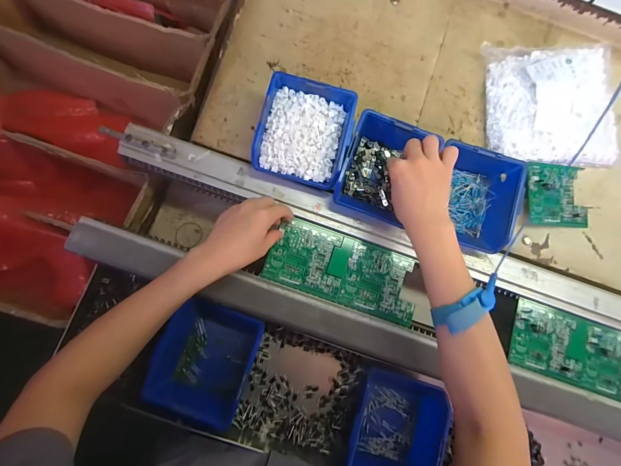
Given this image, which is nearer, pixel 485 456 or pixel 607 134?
pixel 485 456

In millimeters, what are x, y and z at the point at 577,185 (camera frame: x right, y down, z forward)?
(420, -75, 522)

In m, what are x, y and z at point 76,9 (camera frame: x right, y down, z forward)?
(-0.391, -0.373, 0.553)

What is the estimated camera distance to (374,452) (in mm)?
469

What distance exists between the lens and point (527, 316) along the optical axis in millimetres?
479

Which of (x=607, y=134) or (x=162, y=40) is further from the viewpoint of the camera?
(x=162, y=40)

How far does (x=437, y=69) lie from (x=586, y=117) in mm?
228

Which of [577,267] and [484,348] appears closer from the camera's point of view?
[484,348]

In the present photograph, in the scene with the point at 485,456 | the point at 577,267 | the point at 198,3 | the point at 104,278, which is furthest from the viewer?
the point at 198,3

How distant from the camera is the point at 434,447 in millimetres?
442

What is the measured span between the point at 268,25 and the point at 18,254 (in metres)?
0.542

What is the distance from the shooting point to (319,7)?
0.517m

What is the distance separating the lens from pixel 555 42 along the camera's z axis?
0.535 metres

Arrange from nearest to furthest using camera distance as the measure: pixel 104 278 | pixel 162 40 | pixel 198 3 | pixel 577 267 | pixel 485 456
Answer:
pixel 485 456 → pixel 104 278 → pixel 577 267 → pixel 162 40 → pixel 198 3

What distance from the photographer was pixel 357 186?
1.614ft

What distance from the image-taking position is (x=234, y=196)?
477 millimetres

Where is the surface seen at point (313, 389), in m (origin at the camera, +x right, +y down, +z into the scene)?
(0.004, 0.229, 0.485)

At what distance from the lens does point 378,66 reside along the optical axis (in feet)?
1.688

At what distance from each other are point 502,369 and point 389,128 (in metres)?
0.315

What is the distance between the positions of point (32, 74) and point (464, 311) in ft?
2.649

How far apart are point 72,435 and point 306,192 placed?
376 mm

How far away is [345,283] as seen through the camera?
46.5 cm

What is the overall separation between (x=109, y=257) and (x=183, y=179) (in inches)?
5.67
